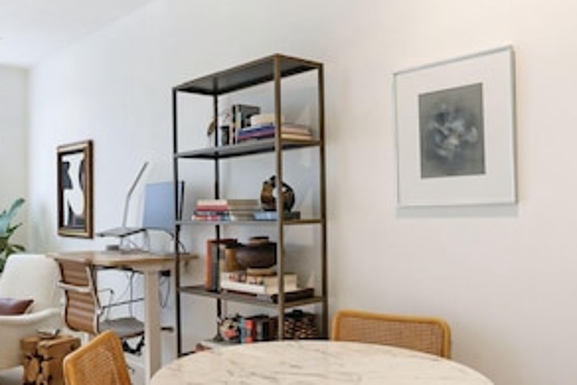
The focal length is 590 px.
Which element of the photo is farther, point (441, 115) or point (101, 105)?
point (101, 105)

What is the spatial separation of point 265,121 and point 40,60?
3.43 meters

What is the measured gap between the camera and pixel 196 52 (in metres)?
3.58

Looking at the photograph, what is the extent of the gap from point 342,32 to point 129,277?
2235 mm

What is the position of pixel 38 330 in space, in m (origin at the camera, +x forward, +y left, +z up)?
(4.12, 1.84, -1.02)

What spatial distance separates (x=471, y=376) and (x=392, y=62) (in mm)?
1366

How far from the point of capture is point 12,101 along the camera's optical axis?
5443mm

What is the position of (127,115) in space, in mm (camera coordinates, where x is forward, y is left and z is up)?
(4135, 1155, 543)

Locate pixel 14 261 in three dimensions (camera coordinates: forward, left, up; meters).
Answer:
(4.49, 2.19, -0.55)

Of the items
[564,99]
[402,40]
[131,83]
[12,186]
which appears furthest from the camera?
[12,186]

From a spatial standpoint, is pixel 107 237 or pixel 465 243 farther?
pixel 107 237

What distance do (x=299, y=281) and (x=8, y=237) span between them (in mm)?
3504

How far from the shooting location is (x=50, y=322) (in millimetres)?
4143

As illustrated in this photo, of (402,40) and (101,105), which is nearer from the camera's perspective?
(402,40)

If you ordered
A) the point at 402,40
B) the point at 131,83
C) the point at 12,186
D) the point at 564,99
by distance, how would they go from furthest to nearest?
the point at 12,186
the point at 131,83
the point at 402,40
the point at 564,99

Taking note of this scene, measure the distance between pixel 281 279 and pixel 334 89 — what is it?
36.3 inches

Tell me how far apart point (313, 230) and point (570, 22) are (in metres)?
1.35

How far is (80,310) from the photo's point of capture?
133 inches

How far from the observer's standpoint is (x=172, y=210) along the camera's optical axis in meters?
3.53

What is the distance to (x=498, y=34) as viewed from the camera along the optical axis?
2296 millimetres

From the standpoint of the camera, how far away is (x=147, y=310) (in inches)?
126

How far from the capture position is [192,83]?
3.10 meters

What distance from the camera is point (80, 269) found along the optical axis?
3273 mm
